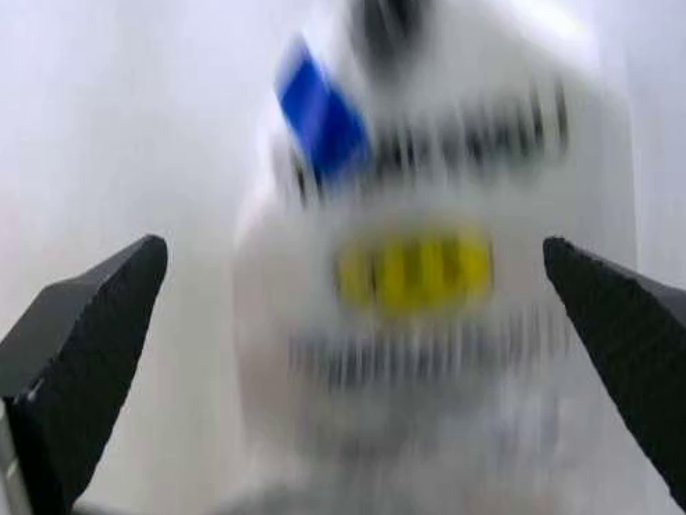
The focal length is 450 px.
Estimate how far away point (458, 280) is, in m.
0.412
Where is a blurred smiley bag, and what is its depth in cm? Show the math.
Position in the image: (434, 265)
Endpoints: (260, 164), (633, 246)
Apparent size = √((633 − 260)² + (246 − 164)²) = 382 px
Physical size ≈ 32.0 cm
Distance = focal length × physical size / apparent size = 450 × 32.0 / 382 = 37.7 cm
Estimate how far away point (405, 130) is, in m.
0.407
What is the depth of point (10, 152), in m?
0.644
